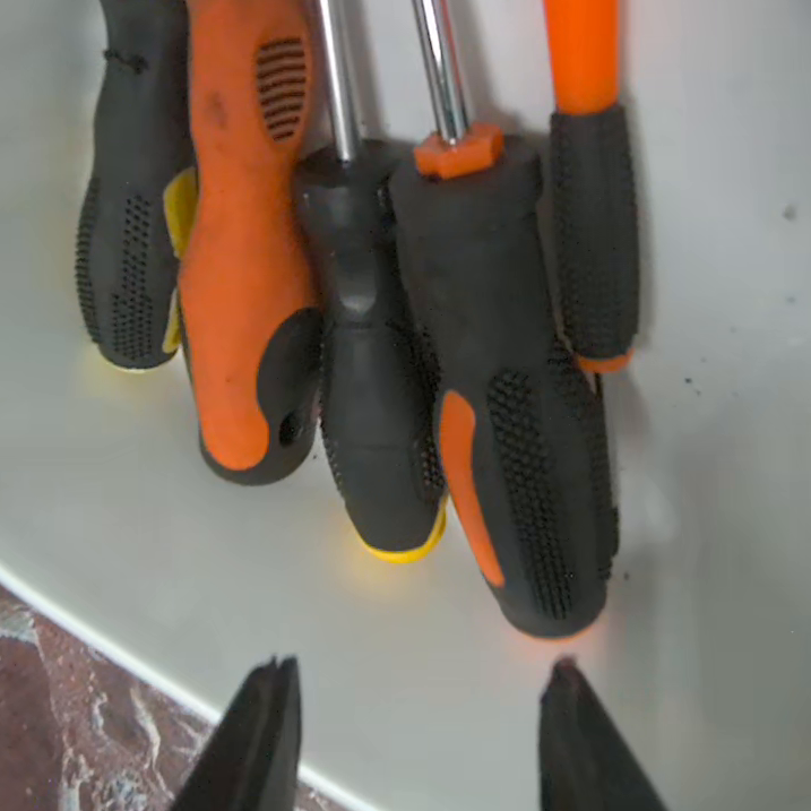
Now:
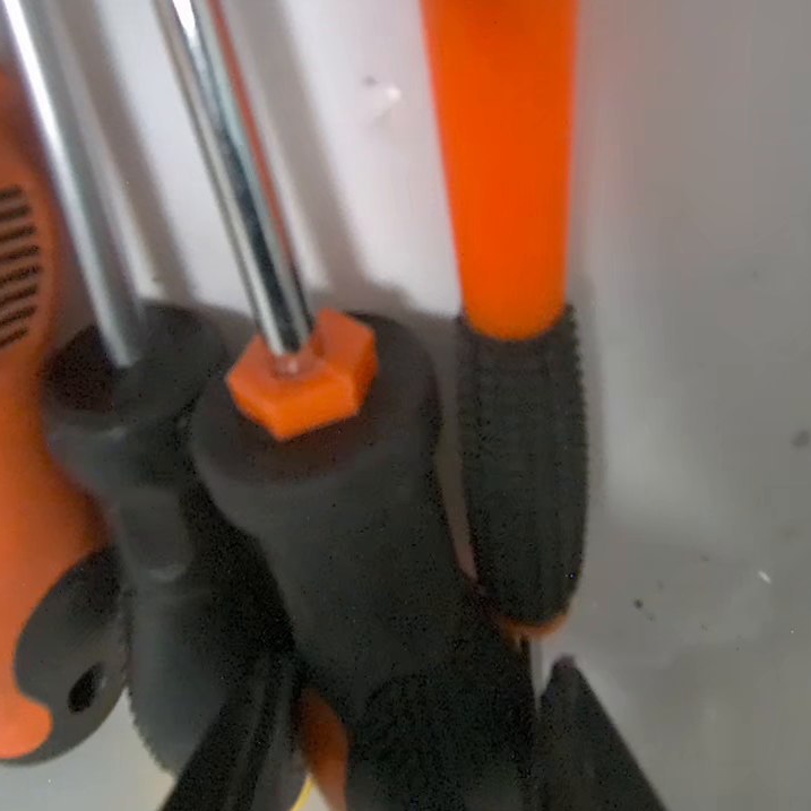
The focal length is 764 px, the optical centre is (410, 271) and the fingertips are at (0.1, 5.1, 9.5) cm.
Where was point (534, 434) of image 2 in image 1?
[599, 186]
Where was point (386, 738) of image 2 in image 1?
[499, 415]
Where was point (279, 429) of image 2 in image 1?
[444, 171]
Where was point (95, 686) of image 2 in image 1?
[295, 428]
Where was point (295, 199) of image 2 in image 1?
[459, 47]
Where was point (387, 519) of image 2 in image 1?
[507, 229]
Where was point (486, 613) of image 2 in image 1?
[571, 356]
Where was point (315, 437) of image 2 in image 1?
[465, 177]
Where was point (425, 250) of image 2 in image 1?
[533, 82]
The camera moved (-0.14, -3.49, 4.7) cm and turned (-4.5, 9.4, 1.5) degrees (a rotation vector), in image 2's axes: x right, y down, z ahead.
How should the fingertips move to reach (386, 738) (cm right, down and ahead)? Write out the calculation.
Match in image 1: (499, 415)
Lens distortion: small
Corrected for the turn = (499, 415) rotated by (4.5, -9.4, -1.5) degrees = (376, 352)
Shift in y = 352 - 738 = -386 px
Pixels from centre = 352 - 271 = 81 px
Depth = (focal length * move down - pixels from centre * move ahead) / shift = (764 * (-3.49) - 81 * 4.7) / (-386) = (-2666.36 - 380.7) / (-386) = -3047.06 / (-386) = 7.9 cm
Right of the camera: about -0.2 cm
Down from the camera: about 4.5 cm
From the fingertips = (right, down, depth) - fingertips = (-0.2, 4.5, 7.9) - (0.1, 5.1, 9.5) = (-0.3, -0.6, -1.6) cm
Between the fingers? maybe
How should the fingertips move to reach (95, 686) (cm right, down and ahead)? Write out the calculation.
Match in image 1: (295, 428)
Lens distortion: small
Corrected for the turn = (295, 428) rotated by (4.5, -9.4, -1.5) degrees = (168, 376)
Shift in y = 376 - 686 = -310 px
Pixels from centre = 376 - 271 = 105 px
Depth = (focal length * move down - pixels from centre * move ahead) / shift = (764 * (-3.49) - 105 * 4.7) / (-310) = (-2666.36 - 493.5) / (-310) = -3159.86 / (-310) = 10.2 cm
Right of the camera: about -4.2 cm
Down from the camera: about 5.2 cm
From the fingertips = (right, down, depth) - fingertips = (-4.2, 5.2, 10.2) - (0.1, 5.1, 9.5) = (-4.3, 0.1, 0.7) cm
Between the fingers? maybe
